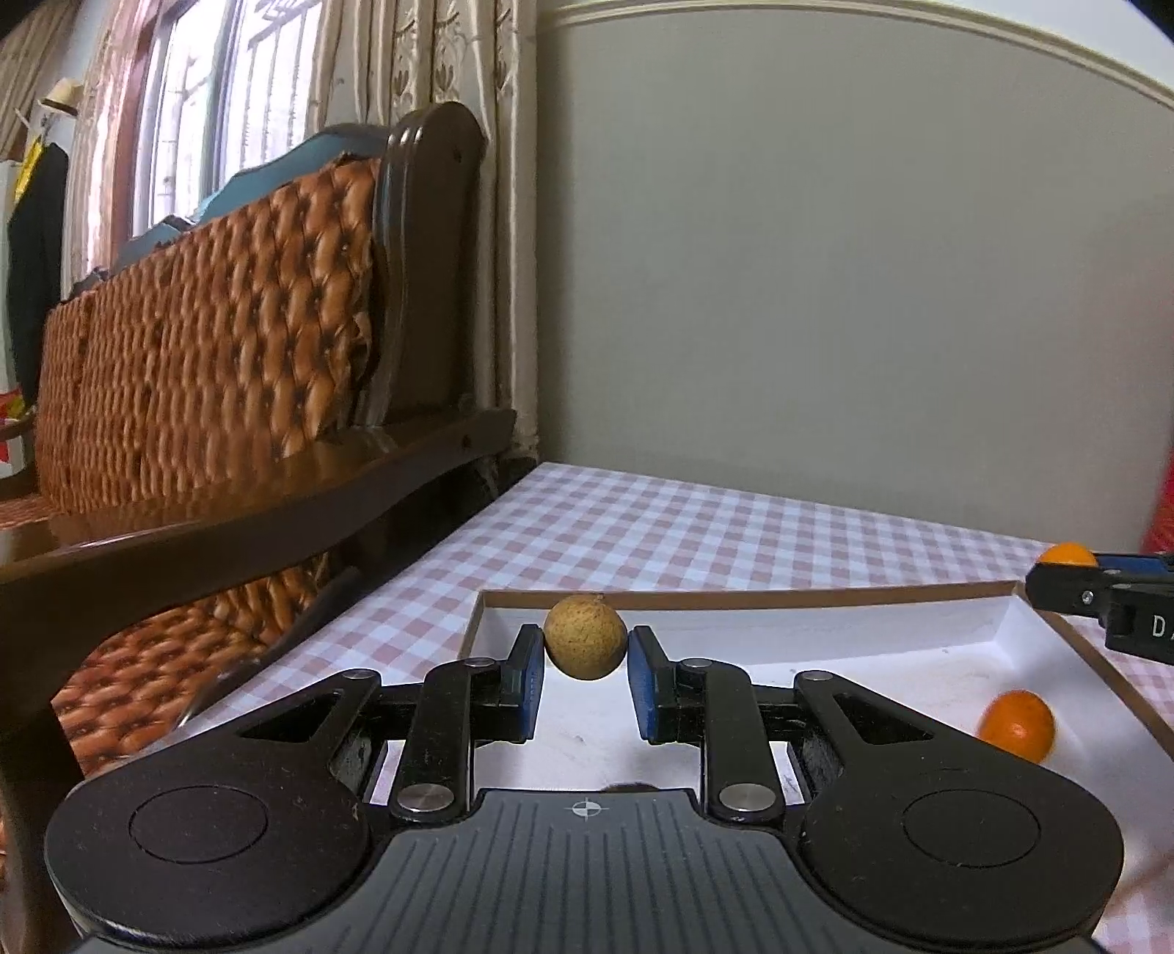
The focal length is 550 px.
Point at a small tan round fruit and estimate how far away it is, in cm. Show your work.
Position in the image: (585, 630)
Edges: (557, 603), (611, 670)
Size in pixels = √((611 − 557)² + (670 − 603)²) = 86 px
Real size ≈ 2.4 cm
Distance from the camera = focal length × real size ÷ size in pixels = 550 × 2.4 ÷ 86 = 15.3 cm
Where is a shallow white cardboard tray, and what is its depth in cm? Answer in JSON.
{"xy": [939, 650], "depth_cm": 27.8}
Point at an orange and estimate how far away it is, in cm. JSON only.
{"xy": [1017, 723], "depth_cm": 17.7}
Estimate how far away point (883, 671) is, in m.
0.266
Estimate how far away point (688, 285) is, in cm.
53.0
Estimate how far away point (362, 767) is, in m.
0.076
